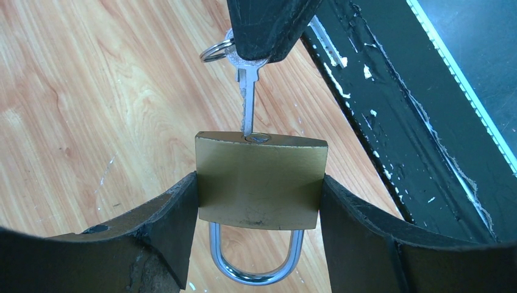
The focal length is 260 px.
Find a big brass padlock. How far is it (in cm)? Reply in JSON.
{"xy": [261, 170], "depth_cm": 13.0}
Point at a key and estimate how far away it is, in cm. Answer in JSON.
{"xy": [246, 73], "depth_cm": 12.5}
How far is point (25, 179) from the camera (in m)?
0.252
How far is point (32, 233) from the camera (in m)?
0.246
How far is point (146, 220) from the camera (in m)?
0.082
